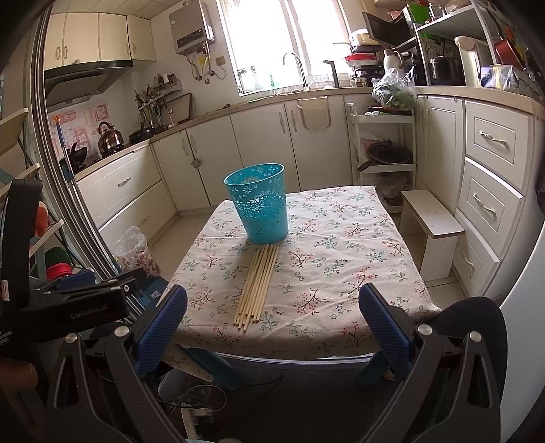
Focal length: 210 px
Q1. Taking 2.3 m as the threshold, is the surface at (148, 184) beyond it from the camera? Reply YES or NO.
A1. NO

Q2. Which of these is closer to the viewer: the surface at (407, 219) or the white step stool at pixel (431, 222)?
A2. white step stool at pixel (431, 222)

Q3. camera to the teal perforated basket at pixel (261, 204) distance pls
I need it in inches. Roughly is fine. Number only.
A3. 17

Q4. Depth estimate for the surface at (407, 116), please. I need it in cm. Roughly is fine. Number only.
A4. 82

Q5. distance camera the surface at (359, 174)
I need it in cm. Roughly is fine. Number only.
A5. 111

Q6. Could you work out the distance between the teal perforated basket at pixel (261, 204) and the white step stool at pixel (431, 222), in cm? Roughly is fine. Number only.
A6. 69

